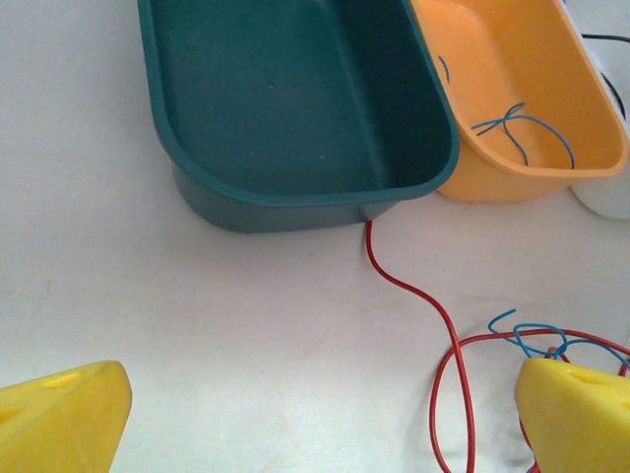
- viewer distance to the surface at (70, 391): 75 millimetres
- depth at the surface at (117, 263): 196 millimetres
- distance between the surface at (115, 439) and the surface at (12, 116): 198 millimetres
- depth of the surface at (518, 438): 236 millimetres
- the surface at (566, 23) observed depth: 320 millimetres
